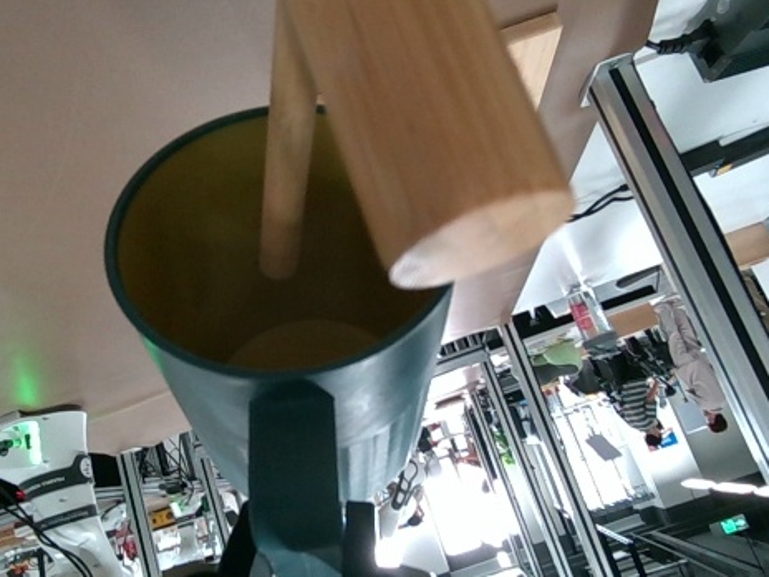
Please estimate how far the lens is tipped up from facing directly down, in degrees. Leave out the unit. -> 74
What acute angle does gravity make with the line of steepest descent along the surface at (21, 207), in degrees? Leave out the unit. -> 90
